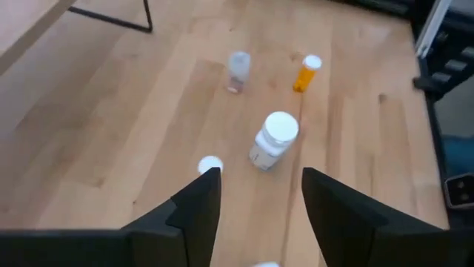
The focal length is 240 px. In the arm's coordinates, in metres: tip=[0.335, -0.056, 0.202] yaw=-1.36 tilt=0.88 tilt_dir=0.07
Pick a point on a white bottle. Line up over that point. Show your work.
White bottle: at (273, 139)
Going straight down, the gripper lands at: (218, 236)
Offset right in the picture ≈ 0.049 m
Offset up in the picture ≈ 0.092 m
Picture right, in the arm's axes = (cos(yaw), sin(yaw)) = (cos(-1.36), sin(-1.36)) = (0.209, -0.978)
Picture up, in the arm's axes = (-sin(yaw), cos(yaw)) = (0.978, 0.209)
Move = offset right × picture right + offset up × picture up = 0.049 × (0.209, -0.978) + 0.092 × (0.978, 0.209) = (0.100, -0.029) m
Target = tip + move = (0.335, -0.056) + (0.100, -0.029) = (0.435, -0.085) m
Distance to move = √(0.100² + (-0.029)²) = 0.104 m
Lined up already (within 0.02 m)? 0.104 ≥ 0.02, so no
